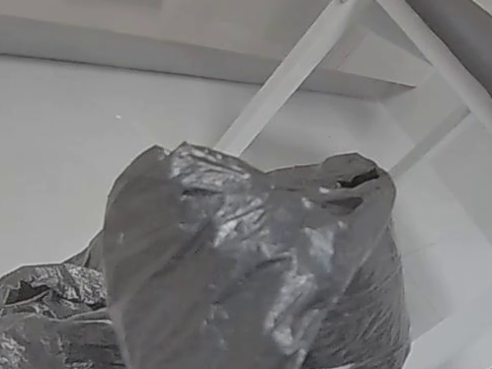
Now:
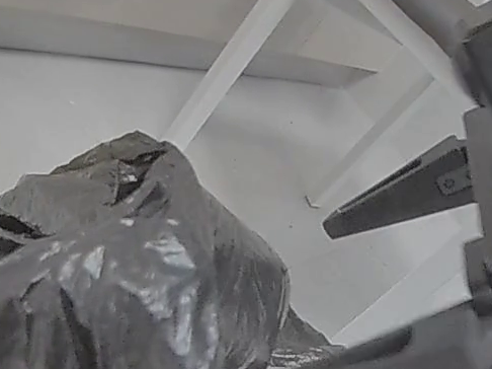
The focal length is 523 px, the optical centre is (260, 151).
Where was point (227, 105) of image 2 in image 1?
[276, 121]
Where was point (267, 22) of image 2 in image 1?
[317, 51]
